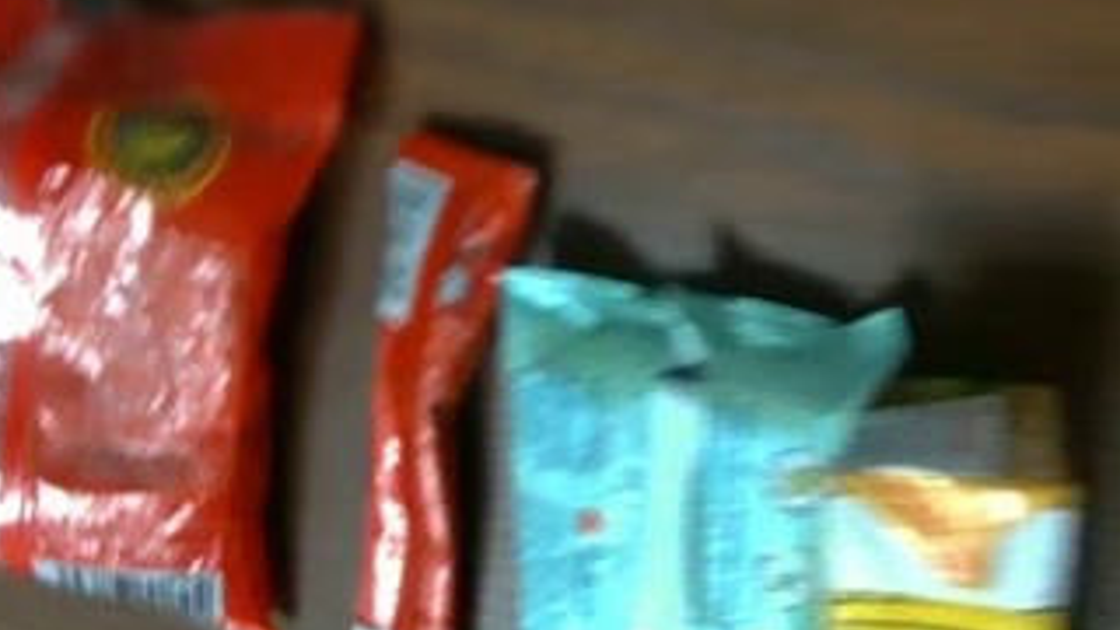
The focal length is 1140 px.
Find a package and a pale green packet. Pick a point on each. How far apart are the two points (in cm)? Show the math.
Package: at (99, 138), depth ~ 23.7 cm
Pale green packet: at (687, 397), depth ~ 21.9 cm
Gap in the image plane ~ 13.3 cm
Depth gap = 23.7 - 21.9 = 1.8 cm
Distance = sqrt(gap in the image plane**2 + depth gap**2) = sqrt(13.3**2 + 1.8**2) = 13.4 cm
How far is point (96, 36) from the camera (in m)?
0.250
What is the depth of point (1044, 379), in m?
0.222
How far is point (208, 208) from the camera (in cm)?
23.7
